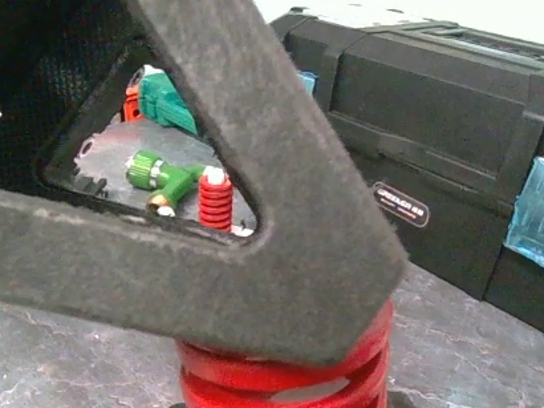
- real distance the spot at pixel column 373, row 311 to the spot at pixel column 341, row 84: 41.6 cm.
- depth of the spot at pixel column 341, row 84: 45.8 cm.
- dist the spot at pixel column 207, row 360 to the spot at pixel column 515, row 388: 33.7 cm.
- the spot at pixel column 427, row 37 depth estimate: 45.6 cm.
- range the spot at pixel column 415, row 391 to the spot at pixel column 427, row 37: 29.6 cm.
